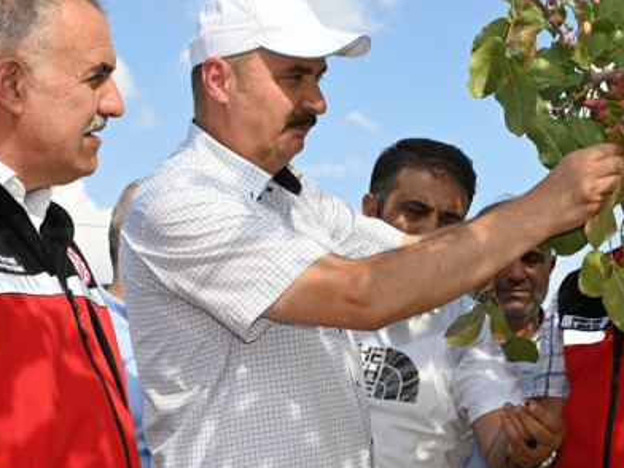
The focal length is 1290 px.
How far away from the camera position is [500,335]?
3383 millimetres

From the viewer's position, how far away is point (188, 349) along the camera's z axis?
3295 mm

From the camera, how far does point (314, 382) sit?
3310mm

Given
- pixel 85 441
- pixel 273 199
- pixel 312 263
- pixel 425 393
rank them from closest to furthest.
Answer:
pixel 85 441 < pixel 312 263 < pixel 273 199 < pixel 425 393

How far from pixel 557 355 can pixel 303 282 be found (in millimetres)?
1570

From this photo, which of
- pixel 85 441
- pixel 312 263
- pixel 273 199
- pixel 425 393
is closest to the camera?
pixel 85 441

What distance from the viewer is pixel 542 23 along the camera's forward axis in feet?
9.70

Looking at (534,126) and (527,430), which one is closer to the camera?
(534,126)

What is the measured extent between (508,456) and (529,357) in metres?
0.77

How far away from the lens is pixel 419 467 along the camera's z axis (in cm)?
437

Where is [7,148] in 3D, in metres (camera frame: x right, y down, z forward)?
(-0.67, -0.19, 2.90)

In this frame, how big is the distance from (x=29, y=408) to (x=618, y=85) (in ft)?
5.00

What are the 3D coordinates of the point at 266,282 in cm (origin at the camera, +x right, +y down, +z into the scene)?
(-11, 12, 314)

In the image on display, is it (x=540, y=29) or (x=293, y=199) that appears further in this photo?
(x=293, y=199)

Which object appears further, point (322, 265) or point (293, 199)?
point (293, 199)

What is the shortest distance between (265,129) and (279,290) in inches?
25.3

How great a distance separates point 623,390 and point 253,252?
4.83 feet

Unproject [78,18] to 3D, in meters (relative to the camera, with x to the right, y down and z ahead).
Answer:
(-0.53, -0.49, 3.00)

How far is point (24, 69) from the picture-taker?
2.91m

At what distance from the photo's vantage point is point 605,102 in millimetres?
3005

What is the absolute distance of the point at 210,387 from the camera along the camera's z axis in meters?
3.25

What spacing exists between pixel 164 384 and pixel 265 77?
2.98 ft

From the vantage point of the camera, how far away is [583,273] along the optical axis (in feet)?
9.72
